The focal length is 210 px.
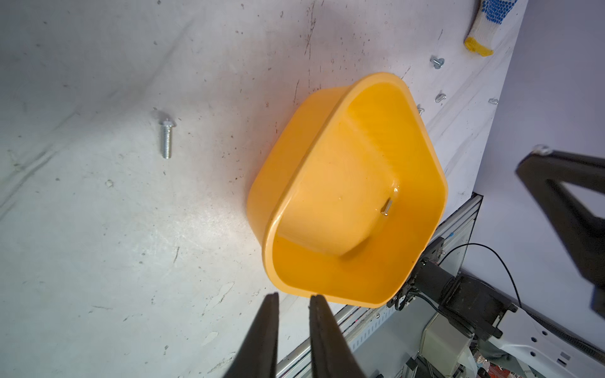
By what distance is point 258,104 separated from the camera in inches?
6.46

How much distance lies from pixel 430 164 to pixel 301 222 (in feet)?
0.484

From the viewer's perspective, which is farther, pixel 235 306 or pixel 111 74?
pixel 235 306

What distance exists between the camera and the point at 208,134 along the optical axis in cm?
15.1

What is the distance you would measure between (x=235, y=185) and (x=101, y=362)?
0.162m

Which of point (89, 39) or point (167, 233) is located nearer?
point (89, 39)

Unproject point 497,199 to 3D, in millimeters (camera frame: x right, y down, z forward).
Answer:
(532, 33, 565)

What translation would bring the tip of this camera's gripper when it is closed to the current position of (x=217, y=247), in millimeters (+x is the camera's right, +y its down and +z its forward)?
(-70, -1, 89)

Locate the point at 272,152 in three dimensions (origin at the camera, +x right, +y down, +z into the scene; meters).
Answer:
(-0.021, -0.027, 0.180)

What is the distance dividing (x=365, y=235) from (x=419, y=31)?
0.801 feet

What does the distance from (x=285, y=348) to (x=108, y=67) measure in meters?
0.336

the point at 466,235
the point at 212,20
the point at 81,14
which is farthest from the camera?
the point at 466,235

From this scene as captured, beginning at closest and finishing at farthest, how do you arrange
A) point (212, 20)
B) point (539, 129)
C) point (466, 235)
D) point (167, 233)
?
point (212, 20)
point (167, 233)
point (539, 129)
point (466, 235)

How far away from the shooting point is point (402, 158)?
0.814 feet

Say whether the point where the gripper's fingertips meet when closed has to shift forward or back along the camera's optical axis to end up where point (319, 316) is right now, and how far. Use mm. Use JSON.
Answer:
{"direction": "back", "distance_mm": 18}

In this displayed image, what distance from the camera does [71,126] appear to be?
113mm

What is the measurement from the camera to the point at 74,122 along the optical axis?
113 millimetres

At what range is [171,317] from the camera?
18.3 centimetres

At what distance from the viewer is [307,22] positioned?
164 millimetres

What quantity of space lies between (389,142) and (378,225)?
5.30 inches

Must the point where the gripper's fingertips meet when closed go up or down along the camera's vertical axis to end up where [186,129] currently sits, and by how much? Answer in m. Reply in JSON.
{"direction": "up", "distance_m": 0.086}

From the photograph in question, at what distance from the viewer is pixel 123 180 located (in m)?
0.133

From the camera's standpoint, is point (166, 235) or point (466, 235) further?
point (466, 235)

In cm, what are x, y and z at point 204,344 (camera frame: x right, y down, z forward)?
(-9.3, 14.7, 21.2)

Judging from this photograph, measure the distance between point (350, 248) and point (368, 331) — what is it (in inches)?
10.04

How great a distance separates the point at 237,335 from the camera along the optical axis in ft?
0.769

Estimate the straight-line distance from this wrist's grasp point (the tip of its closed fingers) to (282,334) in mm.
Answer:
227
